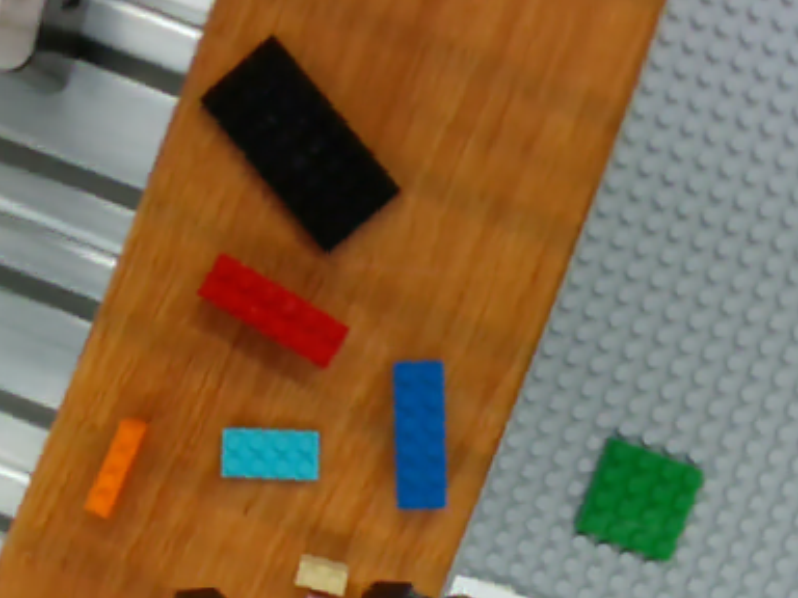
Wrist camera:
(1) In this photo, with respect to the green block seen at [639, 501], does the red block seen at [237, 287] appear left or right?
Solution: Left.
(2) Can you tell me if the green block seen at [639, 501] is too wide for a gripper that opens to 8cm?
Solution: No.
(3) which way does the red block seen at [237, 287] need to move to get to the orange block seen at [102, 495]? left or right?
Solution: Left.
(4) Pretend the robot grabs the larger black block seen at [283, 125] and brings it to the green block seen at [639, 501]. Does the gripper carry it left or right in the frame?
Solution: Right.
